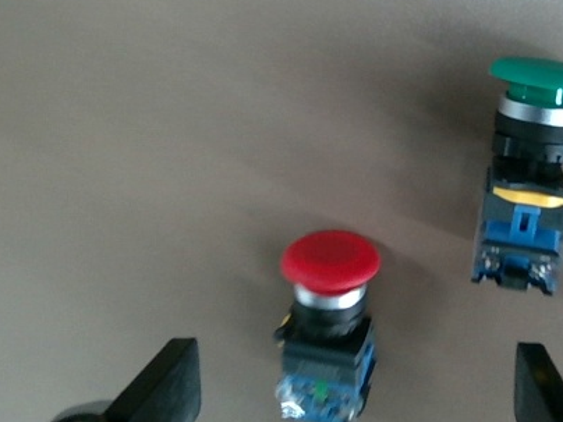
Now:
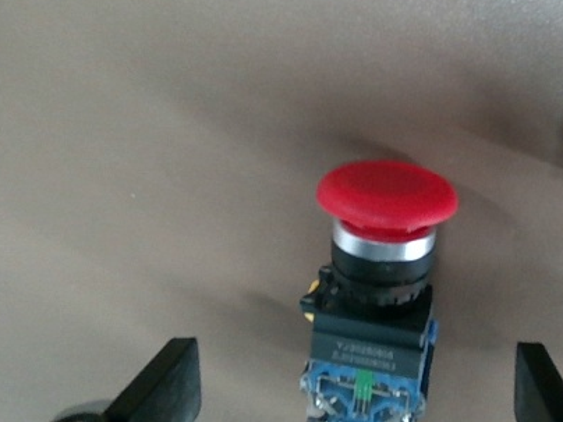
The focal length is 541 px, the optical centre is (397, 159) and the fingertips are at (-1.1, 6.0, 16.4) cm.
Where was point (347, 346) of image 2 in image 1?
[306, 364]
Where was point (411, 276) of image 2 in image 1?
[347, 317]
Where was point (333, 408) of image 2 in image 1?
[300, 407]
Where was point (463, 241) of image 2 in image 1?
[393, 284]
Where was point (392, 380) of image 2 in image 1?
[339, 387]
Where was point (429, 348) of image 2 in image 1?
[370, 361]
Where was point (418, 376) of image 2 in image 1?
[356, 384]
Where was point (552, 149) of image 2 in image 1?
[450, 222]
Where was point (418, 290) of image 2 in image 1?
[354, 325]
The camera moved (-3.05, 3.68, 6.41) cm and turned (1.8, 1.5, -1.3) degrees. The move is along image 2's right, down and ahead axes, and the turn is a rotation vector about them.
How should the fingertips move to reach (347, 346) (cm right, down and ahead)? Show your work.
Match in image 1: (306, 364)
Lens distortion: small
Corrected for the turn = (306, 364) rotated by (-1.8, -1.5, 1.3) degrees = (285, 382)
Shift in x = 285 − 347 = -62 px
Pixels from centre = 285 − 397 = -112 px
Depth = (focal length × move right − pixels from centre × move ahead) / shift = (541 × (-3.05) − (-112) × 6.41) / (-62) = (-1650.05 − (-717.92)) / (-62) = -932.13 / (-62) = 15.0 cm
Right of the camera = (x − centre x) × depth / focal length = (347 − 397) × 15.0 / 541 = -1.4 cm
Down from the camera = (y − centre y) × depth / focal length = (346 − 159) × 15.0 / 541 = 5.2 cm
From the fingertips = (right, down, depth) − fingertips = (-1.4, 5.2, 15.0) − (-1.1, 6.0, 16.4) = (-0.3, -0.8, -1.4) cm
Between the fingers? yes
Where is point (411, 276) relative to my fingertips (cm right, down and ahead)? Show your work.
Match in image 1: (347, 317)
Lens distortion: small
Corrected for the turn = (347, 317) rotated by (-1.8, -1.5, 1.3) degrees = (328, 335)
Shift in x = 328 − 411 = -83 px
Pixels from centre = 328 − 397 = -69 px
Depth = (focal length × move right − pixels from centre × move ahead) / shift = (541 × (-3.05) − (-69) × 6.41) / (-83) = (-1650.05 − (-442.29)) / (-83) = -1207.76 / (-83) = 14.6 cm
Right of the camera = (x − centre x) × depth / focal length = (411 − 397) × 14.6 / 541 = 0.4 cm
Down from the camera = (y − centre y) × depth / focal length = (276 − 159) × 14.6 / 541 = 3.2 cm
From the fingertips = (right, down, depth) − fingertips = (0.4, 3.2, 14.6) − (-1.1, 6.0, 16.4) = (1.5, -2.8, -1.8) cm
Between the fingers? no
